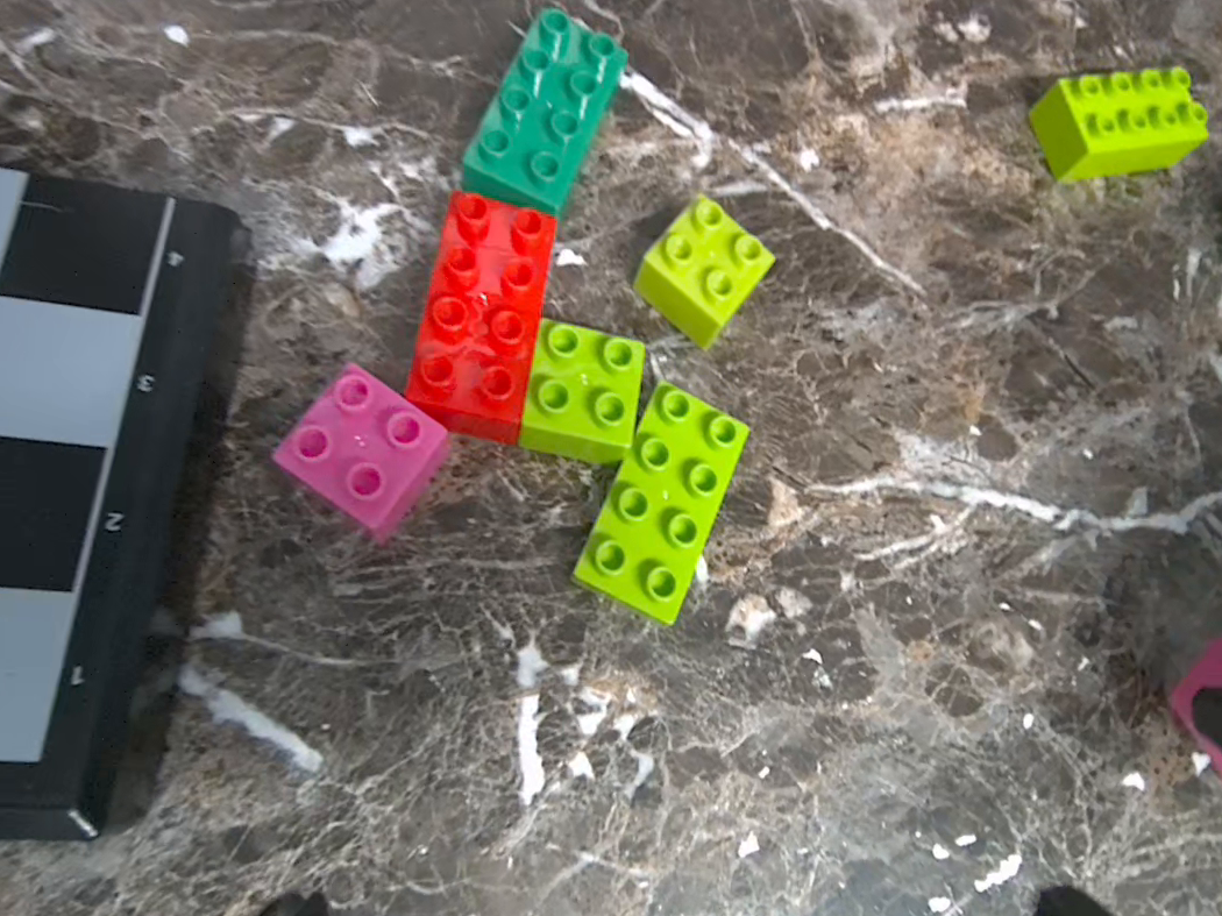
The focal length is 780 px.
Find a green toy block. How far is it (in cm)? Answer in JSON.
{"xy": [674, 478], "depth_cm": 23.4}
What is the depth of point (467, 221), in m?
0.224
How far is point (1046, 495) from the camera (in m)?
0.276
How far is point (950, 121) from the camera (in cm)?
31.3
